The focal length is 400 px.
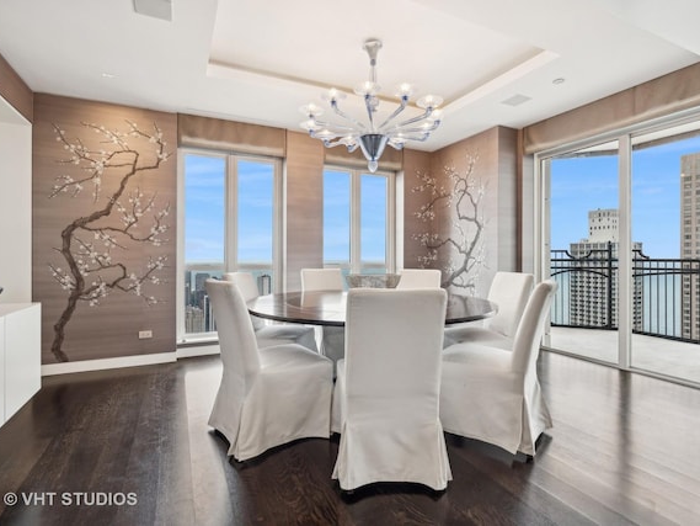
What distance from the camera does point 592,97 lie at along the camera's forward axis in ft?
12.4

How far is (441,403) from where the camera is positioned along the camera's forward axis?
7.68ft

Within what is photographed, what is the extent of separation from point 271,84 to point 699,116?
3.63 metres

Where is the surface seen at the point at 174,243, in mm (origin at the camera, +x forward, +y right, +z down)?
(4230, -1858, -208)

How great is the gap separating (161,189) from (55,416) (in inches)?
91.0

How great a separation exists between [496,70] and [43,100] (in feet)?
13.5

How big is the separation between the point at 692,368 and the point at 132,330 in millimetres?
5389

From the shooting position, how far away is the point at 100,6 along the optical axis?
2.39 metres

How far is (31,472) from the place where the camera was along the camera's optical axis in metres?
2.03

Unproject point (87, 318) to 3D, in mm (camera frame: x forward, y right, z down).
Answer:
(3853, -2514, 531)

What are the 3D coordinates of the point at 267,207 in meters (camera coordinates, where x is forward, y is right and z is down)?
(4.95, -1.02, -0.69)

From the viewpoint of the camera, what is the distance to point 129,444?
7.64ft

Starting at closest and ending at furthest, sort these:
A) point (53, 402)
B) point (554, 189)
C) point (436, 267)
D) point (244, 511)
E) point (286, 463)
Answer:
1. point (244, 511)
2. point (286, 463)
3. point (53, 402)
4. point (554, 189)
5. point (436, 267)

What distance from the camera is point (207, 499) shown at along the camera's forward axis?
1789mm

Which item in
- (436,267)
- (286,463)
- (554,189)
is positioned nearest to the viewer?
(286,463)

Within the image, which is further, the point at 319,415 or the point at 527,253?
the point at 527,253

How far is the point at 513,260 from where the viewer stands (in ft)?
15.4

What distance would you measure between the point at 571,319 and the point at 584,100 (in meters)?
2.70

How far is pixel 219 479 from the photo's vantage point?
1.95 meters

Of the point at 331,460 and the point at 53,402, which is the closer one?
the point at 331,460

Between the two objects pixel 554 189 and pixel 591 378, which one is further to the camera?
pixel 554 189

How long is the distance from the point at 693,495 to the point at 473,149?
4.05m

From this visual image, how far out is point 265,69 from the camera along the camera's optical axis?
3568 millimetres
